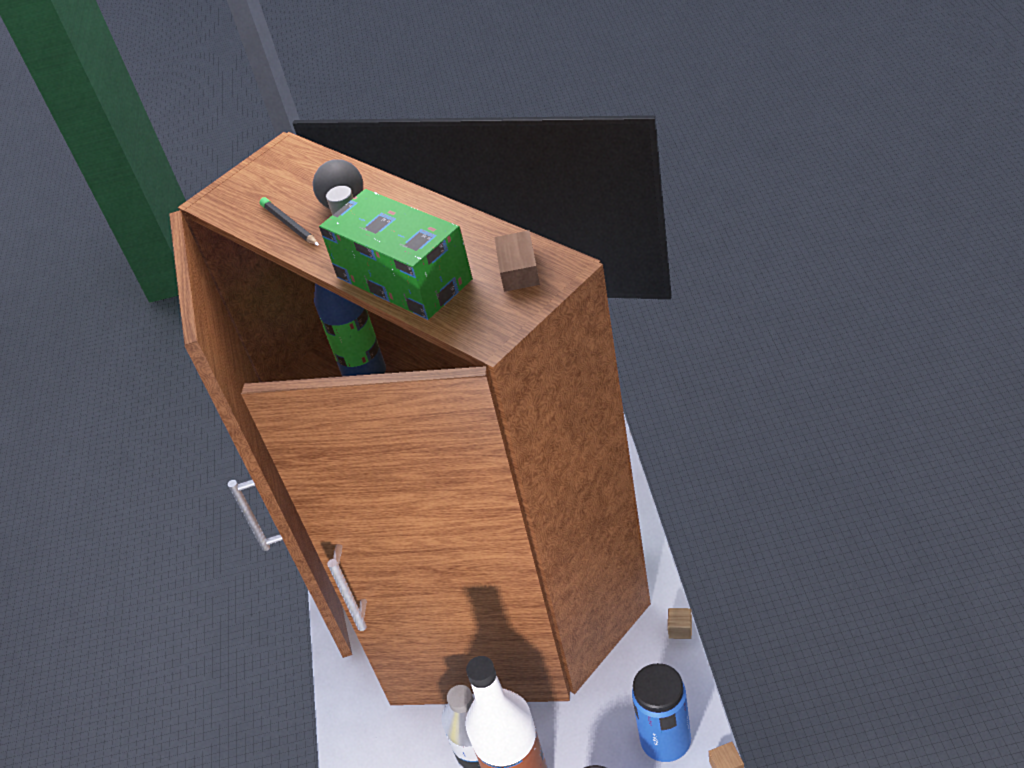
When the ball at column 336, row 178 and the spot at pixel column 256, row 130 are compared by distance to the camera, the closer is the ball at column 336, row 178.
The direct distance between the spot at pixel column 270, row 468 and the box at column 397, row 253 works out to 0.42 m.
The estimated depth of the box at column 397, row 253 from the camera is 1.14 m.
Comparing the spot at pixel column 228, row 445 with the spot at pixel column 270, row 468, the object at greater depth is the spot at pixel column 228, row 445.
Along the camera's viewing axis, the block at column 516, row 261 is 1.18 m out.
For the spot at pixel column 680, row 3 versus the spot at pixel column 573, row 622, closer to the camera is the spot at pixel column 573, row 622.
